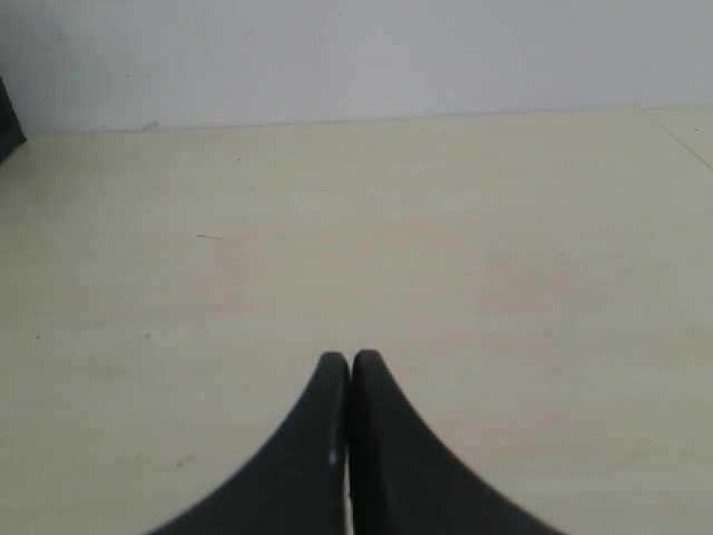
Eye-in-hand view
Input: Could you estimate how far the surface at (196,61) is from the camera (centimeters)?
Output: Roughly 62.5 cm
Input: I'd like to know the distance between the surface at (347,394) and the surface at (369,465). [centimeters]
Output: Roughly 1.9 cm
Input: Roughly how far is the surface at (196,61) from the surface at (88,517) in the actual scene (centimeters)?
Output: Roughly 49.1 cm
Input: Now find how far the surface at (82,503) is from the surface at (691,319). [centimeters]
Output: Roughly 38.1 cm
